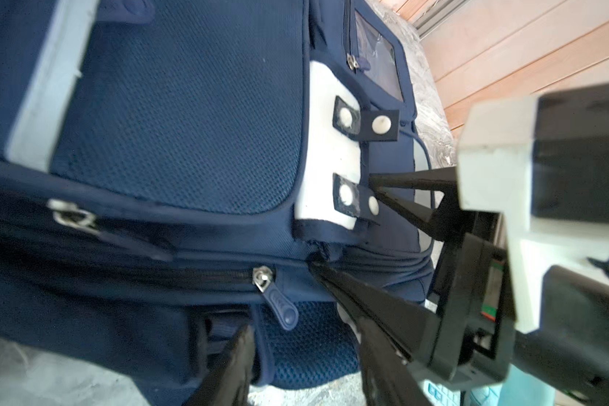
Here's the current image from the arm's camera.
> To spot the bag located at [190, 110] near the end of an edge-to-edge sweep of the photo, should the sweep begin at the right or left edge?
Right
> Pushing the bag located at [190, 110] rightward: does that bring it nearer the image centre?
Yes
